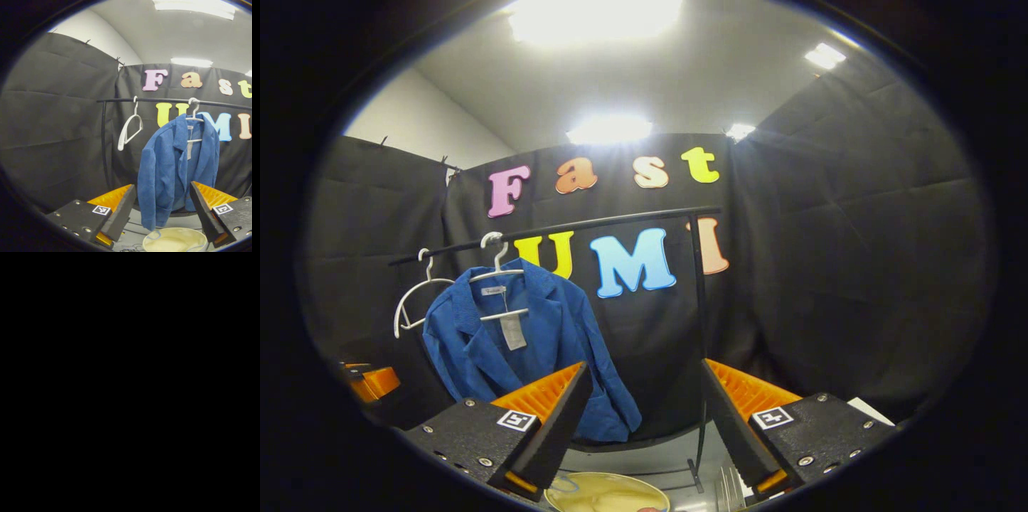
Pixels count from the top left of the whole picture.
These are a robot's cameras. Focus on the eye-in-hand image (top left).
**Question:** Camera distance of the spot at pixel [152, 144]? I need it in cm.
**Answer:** I'd say 36 cm.

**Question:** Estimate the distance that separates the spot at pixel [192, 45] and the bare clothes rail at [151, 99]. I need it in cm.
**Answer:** Approximately 241 cm.

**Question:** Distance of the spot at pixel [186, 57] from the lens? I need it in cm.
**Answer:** 202 cm, roughly.

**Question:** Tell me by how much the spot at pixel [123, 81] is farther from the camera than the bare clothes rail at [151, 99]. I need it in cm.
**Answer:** About 78 cm further away.

